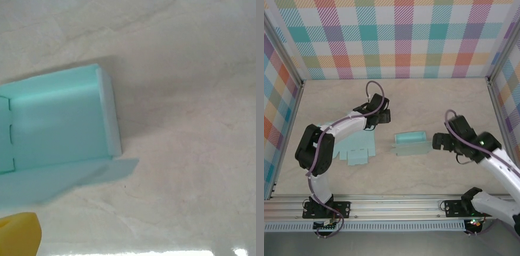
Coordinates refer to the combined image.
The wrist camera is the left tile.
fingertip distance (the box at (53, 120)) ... 0.254 meters.
